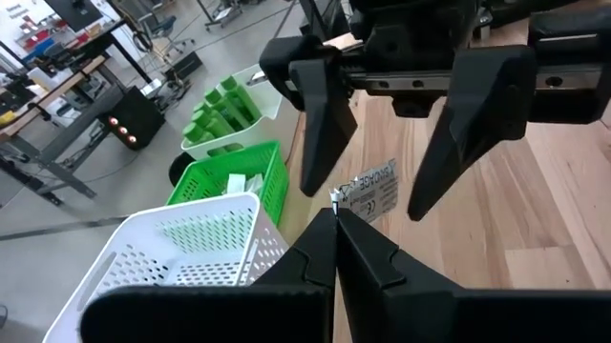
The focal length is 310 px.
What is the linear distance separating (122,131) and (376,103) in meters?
3.391

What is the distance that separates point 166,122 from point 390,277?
3933 millimetres

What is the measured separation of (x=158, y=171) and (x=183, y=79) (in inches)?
87.58

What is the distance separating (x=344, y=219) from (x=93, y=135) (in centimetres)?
398.5

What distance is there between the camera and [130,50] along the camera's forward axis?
13.484 feet

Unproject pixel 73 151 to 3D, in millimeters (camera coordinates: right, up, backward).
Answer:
(-2479, 243, -3237)

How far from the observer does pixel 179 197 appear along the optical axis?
1.333 ft

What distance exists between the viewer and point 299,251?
0.073 meters

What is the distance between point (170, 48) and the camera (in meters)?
4.897

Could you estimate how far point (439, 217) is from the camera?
27.9 centimetres

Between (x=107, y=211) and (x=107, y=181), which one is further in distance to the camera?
(x=107, y=181)

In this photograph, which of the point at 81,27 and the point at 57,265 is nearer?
the point at 57,265

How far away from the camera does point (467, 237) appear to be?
0.255 metres

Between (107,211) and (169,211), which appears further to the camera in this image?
(107,211)

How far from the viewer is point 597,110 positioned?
0.460 ft

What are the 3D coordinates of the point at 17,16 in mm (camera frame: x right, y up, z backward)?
(-3037, 1653, -3221)

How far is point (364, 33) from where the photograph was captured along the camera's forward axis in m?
0.178

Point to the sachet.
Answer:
(342, 202)
